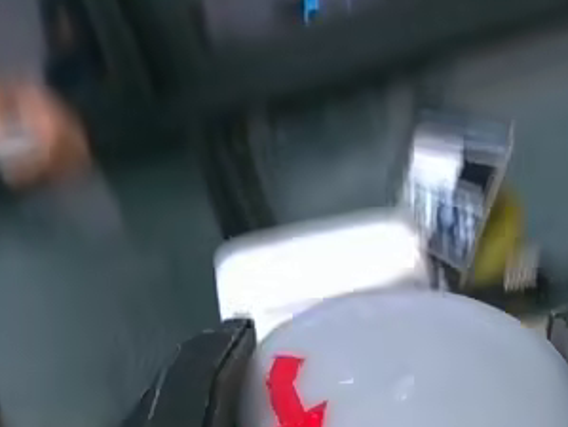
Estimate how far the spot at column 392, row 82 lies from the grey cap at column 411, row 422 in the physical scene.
1.10 m
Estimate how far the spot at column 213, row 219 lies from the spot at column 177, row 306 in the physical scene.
0.18 m
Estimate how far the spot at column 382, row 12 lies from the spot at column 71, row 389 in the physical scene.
0.86 m
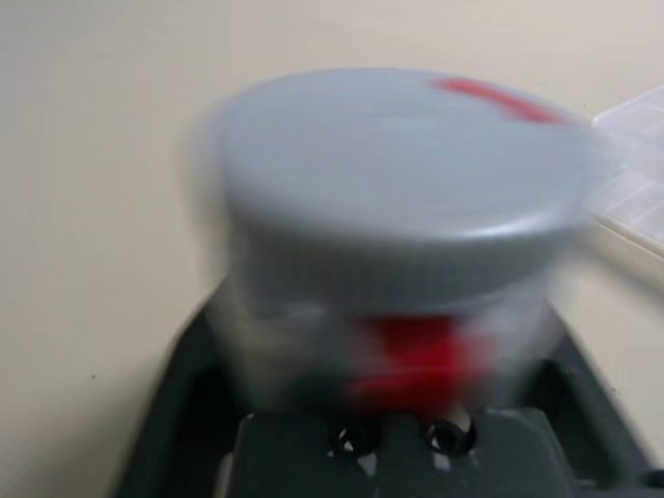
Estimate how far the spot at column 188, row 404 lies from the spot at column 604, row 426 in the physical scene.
0.07 m
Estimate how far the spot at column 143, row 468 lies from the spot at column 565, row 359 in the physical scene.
0.08 m
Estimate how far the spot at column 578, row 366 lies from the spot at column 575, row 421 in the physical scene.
0.01 m
